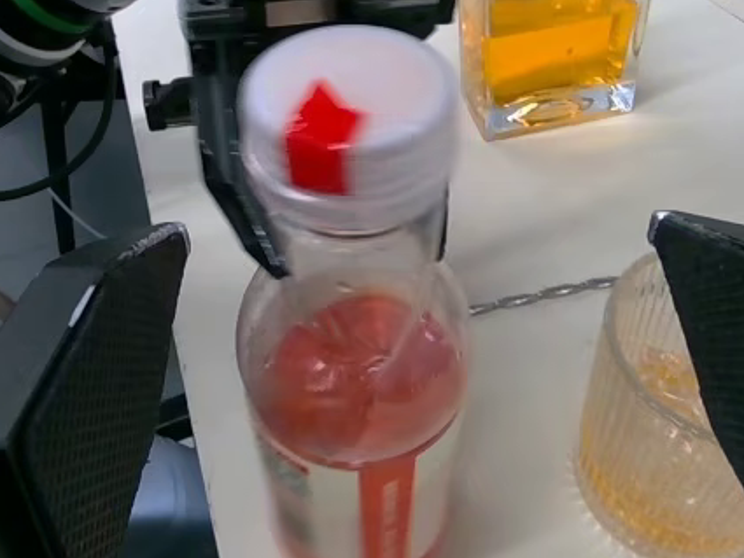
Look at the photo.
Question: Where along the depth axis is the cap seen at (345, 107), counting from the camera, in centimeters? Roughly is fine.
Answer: It's about 11 centimeters away.

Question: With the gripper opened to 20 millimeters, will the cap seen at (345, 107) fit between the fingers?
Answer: no

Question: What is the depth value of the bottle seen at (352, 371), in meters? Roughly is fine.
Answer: Estimated at 0.16 meters.

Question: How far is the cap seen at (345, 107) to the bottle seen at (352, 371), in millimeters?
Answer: Straight line: 75 millimeters.

